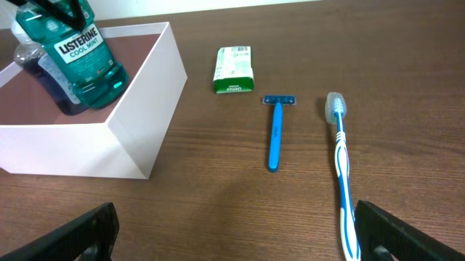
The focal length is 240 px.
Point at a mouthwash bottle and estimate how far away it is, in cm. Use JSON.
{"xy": [57, 24], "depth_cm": 25.5}
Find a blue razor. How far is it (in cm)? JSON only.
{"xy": [278, 100], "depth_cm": 31.0}
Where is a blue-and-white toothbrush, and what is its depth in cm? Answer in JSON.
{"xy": [336, 109], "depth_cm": 26.8}
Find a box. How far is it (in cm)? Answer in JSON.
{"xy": [97, 143], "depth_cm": 21.6}
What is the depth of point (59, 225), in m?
0.241
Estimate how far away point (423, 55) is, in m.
0.348
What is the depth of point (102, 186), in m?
0.266
